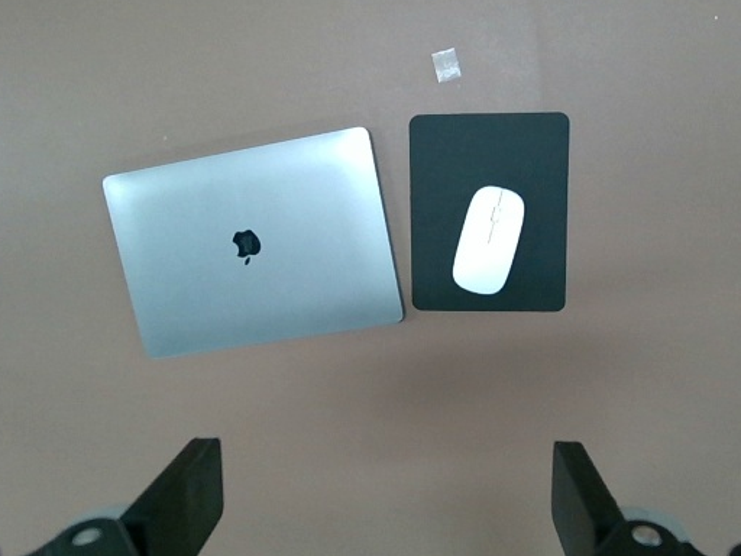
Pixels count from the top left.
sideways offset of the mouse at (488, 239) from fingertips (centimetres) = right by 7.7
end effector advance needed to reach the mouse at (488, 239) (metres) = 0.427
